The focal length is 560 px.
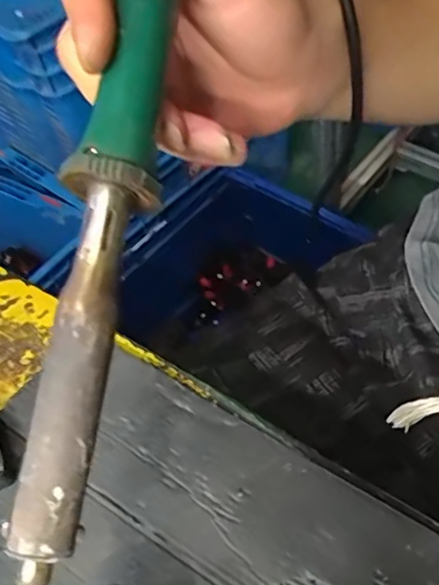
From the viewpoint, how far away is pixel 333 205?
3.955 ft

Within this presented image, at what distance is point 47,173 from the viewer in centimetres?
109.6

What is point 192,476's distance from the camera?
0.256 metres

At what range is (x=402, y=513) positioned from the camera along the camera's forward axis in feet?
0.751

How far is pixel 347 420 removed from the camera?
0.419m

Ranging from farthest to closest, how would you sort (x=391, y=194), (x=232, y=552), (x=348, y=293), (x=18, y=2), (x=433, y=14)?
1. (x=391, y=194)
2. (x=18, y=2)
3. (x=348, y=293)
4. (x=433, y=14)
5. (x=232, y=552)

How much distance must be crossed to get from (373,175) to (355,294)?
87.3 centimetres

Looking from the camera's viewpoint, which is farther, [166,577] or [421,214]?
[421,214]

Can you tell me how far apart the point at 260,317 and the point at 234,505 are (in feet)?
0.792

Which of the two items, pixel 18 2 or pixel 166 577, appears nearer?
pixel 166 577

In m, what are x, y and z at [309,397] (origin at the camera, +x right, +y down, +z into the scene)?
(0.071, 0.082, 0.428)

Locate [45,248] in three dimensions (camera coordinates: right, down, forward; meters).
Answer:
(-0.334, -0.078, 1.190)

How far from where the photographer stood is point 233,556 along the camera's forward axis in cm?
22.9

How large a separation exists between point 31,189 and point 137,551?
942 mm

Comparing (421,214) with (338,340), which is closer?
(338,340)

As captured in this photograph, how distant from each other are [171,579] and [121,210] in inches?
5.94

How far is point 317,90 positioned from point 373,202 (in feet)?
3.578

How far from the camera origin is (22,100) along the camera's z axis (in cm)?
96.8

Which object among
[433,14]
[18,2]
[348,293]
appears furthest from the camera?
[18,2]

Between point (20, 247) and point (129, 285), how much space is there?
0.277 meters

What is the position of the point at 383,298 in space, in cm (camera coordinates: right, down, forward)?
(12.9, 0.5, 43.4)

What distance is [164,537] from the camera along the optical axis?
0.789 feet

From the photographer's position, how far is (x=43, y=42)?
2.728 ft
